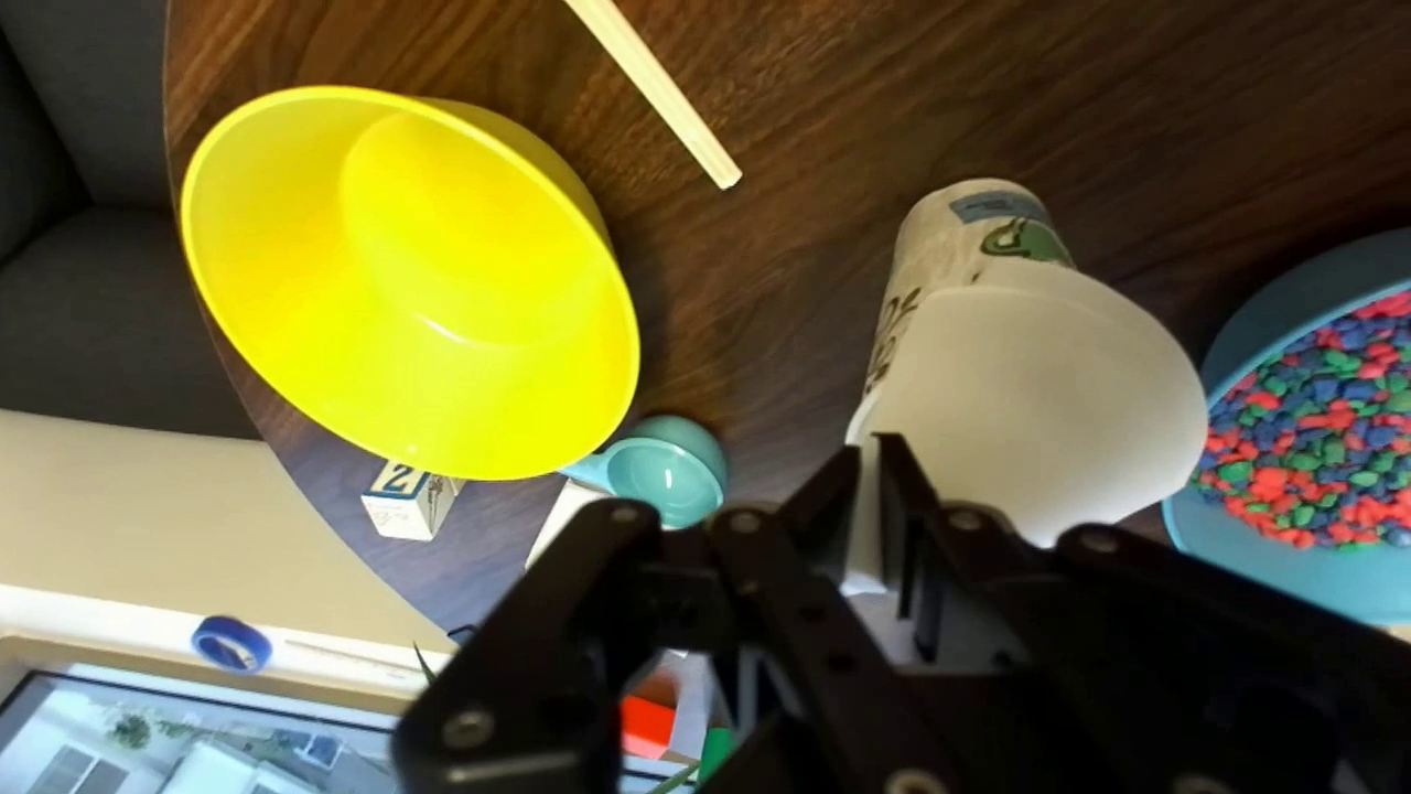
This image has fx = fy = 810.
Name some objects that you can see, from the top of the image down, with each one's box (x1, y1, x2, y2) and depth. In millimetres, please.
1. dark gray couch: [0, 0, 258, 438], 1146 mm
2. wooden chopstick: [564, 0, 742, 190], 300 mm
3. yellow bowl: [181, 86, 639, 480], 375 mm
4. blue bowl: [1163, 228, 1411, 624], 331 mm
5. colorful gravel: [1194, 291, 1411, 550], 317 mm
6. teal measuring cup: [560, 415, 728, 527], 402 mm
7. blue tape roll: [191, 616, 272, 675], 1069 mm

